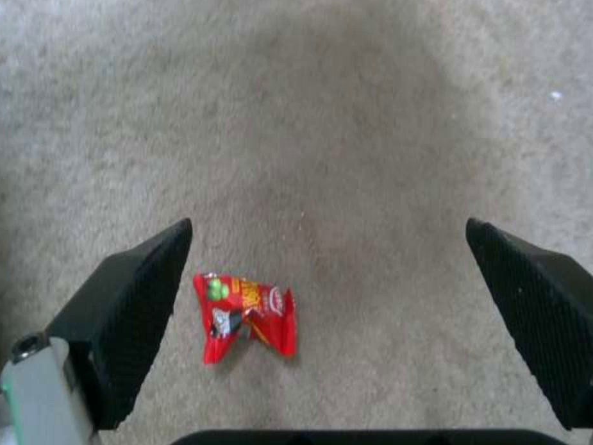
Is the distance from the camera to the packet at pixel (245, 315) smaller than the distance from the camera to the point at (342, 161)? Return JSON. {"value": true}
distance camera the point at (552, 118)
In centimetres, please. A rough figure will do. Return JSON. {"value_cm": 28}
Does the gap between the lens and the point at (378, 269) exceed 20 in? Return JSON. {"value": false}
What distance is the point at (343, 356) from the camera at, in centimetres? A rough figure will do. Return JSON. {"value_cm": 22}
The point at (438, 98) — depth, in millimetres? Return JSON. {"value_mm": 271}
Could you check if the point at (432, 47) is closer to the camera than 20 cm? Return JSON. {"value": false}
